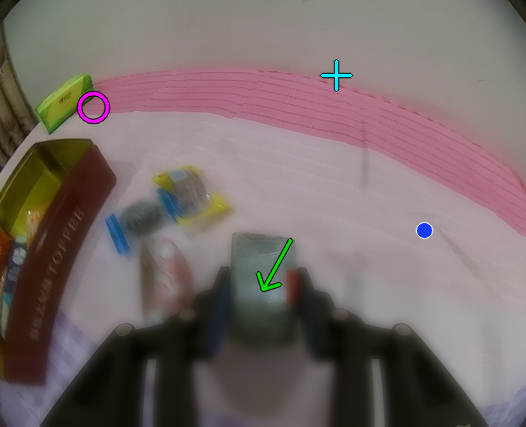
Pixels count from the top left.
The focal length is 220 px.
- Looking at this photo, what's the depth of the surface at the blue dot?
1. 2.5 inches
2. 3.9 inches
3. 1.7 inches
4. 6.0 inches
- 4
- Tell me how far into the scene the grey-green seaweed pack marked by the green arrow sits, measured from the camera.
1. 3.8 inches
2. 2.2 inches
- 1
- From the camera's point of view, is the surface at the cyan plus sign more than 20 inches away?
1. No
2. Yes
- 1
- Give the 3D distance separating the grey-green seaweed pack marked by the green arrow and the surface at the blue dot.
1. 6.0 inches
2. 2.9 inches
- 1
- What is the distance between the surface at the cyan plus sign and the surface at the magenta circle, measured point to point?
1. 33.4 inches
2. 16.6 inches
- 2
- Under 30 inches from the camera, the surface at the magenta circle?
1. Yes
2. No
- 1
